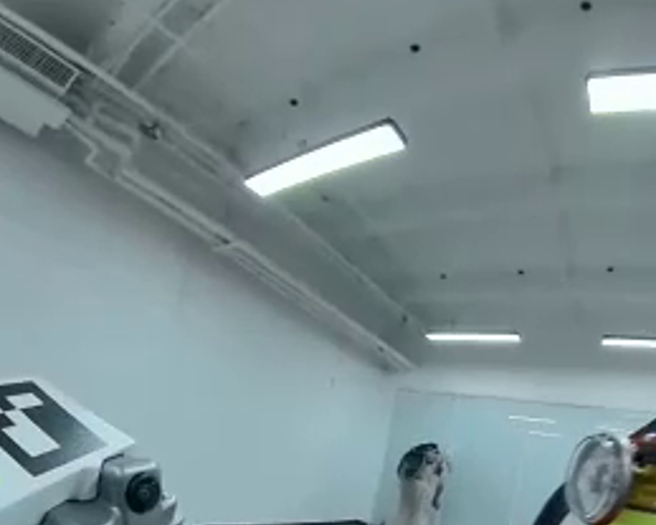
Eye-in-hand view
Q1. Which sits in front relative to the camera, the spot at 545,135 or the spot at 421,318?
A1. I'd say the spot at 545,135.

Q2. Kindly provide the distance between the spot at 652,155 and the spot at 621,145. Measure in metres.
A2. Looks like 0.26 m.

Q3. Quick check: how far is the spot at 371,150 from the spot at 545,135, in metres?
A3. I'd say 1.49 m.

